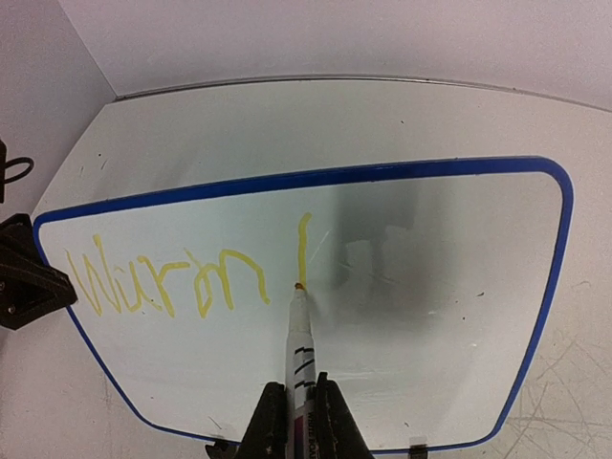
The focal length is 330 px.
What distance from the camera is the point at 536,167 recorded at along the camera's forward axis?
108 mm

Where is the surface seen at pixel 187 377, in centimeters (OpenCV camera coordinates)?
(-7.5, 10.0, 19.8)

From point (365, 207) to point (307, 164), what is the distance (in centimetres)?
28.0

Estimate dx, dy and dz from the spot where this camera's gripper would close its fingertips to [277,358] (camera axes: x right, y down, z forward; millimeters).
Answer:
(-14, 21, 80)

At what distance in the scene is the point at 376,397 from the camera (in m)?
0.176

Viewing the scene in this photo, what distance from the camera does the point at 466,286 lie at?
0.448 ft

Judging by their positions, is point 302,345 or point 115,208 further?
point 115,208

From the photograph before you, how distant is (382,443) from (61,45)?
0.837 meters

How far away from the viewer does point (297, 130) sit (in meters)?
0.438

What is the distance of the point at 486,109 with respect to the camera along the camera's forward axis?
39.5 cm

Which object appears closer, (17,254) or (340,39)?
(17,254)

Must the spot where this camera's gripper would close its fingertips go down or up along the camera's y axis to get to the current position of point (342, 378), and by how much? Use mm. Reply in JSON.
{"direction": "down", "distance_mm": 33}

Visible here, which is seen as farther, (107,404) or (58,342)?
(58,342)

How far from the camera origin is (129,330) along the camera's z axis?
0.190 m

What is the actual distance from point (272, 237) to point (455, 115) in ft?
1.234

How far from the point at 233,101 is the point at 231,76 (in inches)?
4.22

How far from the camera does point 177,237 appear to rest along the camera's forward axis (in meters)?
0.152

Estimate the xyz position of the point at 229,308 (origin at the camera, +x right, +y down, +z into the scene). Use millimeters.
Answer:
(-37, 41, 165)

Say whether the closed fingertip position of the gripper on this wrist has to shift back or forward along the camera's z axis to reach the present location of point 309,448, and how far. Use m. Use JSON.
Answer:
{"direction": "back", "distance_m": 0.033}

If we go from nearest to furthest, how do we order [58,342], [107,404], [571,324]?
[571,324]
[107,404]
[58,342]

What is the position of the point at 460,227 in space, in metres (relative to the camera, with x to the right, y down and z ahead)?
(0.067, -0.001, 0.126)

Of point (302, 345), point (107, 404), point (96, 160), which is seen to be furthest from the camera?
point (96, 160)

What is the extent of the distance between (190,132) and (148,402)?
0.400m

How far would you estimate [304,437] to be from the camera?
0.214 feet

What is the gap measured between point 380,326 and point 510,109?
1.361 feet

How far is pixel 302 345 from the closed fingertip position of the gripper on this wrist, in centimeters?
1.8

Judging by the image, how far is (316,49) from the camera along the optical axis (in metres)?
0.489
